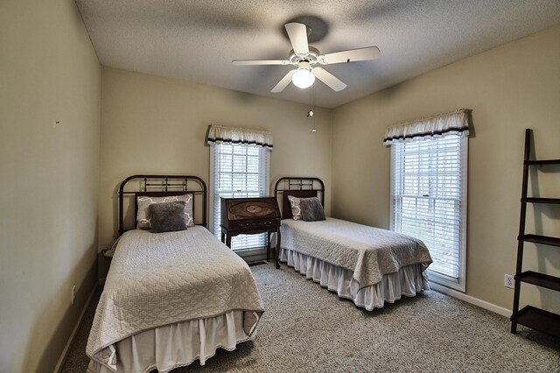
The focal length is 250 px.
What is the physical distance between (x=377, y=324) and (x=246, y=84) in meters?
3.32

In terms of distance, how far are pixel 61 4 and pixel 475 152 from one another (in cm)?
381

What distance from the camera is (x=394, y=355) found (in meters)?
1.93

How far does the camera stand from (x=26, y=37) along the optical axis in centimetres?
124

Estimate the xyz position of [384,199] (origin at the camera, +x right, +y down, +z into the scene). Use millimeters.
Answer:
(1542, 187, 3760)

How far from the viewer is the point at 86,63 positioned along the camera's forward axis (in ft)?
7.81

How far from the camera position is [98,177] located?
9.98ft

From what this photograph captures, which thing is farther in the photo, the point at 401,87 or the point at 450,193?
the point at 401,87

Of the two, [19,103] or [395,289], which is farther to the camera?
[395,289]

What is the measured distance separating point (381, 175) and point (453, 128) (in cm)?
117

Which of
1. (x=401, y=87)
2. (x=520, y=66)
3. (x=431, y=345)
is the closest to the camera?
(x=431, y=345)

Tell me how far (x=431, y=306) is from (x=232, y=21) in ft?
11.1

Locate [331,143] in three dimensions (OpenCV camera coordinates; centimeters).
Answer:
(97, -82, 481)

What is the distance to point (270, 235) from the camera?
159 inches

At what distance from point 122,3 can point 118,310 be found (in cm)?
225

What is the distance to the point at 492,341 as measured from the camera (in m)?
2.09

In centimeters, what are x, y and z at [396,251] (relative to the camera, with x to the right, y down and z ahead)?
(125, 70, 273)

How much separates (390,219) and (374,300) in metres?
1.44

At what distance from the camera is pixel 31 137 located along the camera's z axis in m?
1.31

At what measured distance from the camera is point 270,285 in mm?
3189

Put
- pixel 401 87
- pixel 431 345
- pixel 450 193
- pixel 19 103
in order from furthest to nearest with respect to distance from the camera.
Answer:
pixel 401 87 > pixel 450 193 > pixel 431 345 > pixel 19 103

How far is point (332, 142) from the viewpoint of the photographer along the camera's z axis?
15.8 feet
